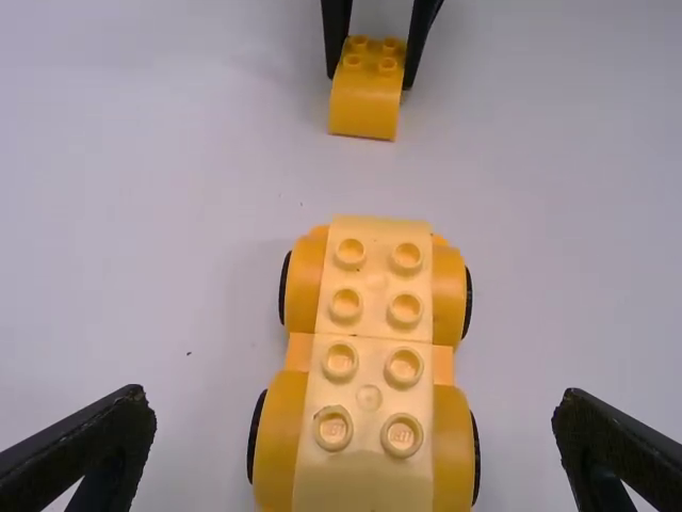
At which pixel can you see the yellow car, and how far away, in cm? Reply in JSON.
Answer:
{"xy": [368, 369], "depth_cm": 10.6}

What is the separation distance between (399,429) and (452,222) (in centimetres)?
10.1

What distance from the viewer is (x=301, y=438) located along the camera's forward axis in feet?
0.321

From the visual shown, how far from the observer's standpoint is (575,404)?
87 mm

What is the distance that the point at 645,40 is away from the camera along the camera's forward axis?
0.801ft

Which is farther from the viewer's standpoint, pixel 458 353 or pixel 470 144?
pixel 470 144

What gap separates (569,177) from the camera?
0.623ft

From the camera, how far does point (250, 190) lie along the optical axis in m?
0.184

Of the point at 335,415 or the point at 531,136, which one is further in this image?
the point at 531,136

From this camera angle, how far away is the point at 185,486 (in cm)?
12.6

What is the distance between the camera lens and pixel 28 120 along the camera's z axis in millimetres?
205

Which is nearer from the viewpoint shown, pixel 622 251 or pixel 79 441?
pixel 79 441

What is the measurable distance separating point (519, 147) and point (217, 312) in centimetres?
15.6

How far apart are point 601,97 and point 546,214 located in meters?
0.091

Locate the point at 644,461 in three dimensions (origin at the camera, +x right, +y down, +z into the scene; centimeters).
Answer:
(4.8, 3.3, 6.7)

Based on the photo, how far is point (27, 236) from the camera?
0.561 ft

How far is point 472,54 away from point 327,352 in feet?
0.671

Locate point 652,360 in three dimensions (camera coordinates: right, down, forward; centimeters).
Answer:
(10.9, 3.6, 14.8)
